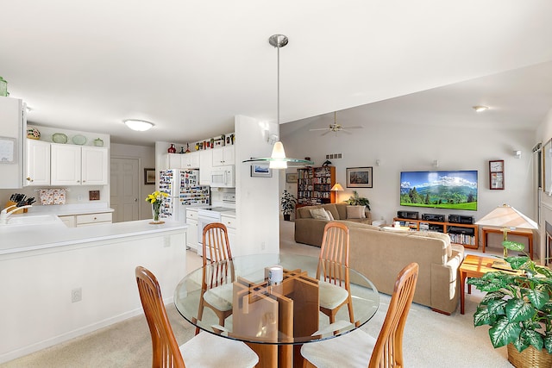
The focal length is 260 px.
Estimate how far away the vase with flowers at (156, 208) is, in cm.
298.5
